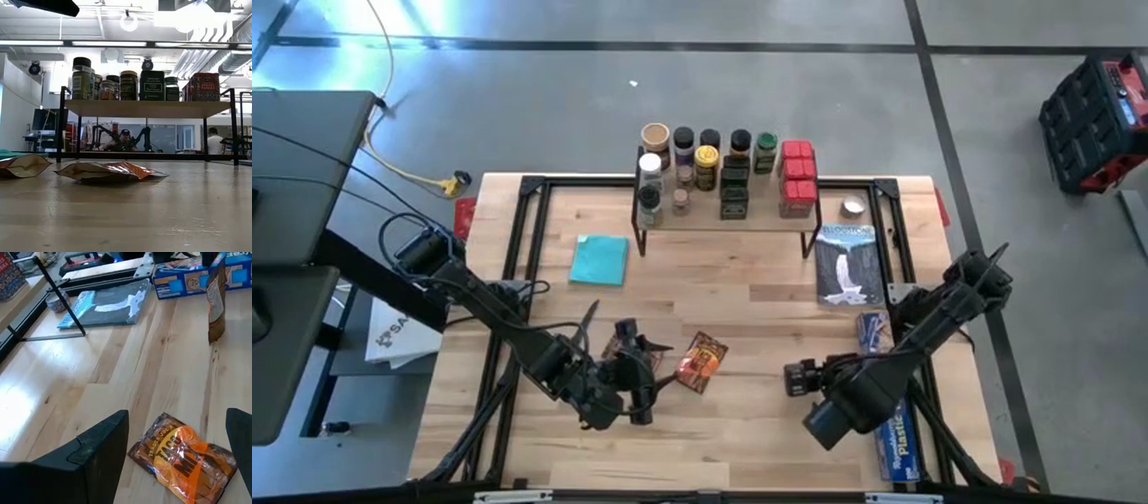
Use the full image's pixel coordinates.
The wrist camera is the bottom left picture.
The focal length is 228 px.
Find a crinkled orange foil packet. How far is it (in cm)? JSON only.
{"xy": [184, 467], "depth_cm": 25.7}
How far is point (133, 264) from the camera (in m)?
0.678
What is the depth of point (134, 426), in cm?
33.0
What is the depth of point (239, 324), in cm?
40.8
